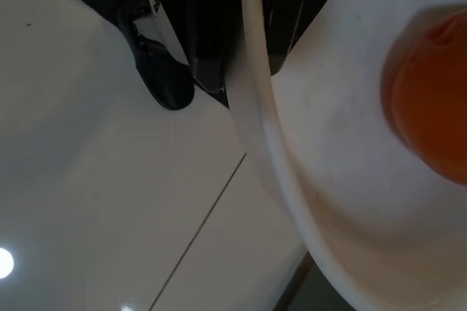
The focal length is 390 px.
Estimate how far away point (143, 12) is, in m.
0.546
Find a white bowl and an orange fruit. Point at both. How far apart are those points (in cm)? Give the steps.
White bowl: at (411, 245), depth: about 12.1 cm
Orange fruit: at (450, 85), depth: about 10.4 cm
Difference in the image plane: about 4.7 cm
Depth difference = 12.1 - 10.4 = 1.7 cm
Distance = sqrt(difference in the image plane^2 + depth difference^2) = sqrt(4.7^2 + 1.7^2) = 5.0 cm
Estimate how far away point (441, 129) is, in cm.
11.1
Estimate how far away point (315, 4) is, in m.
0.073
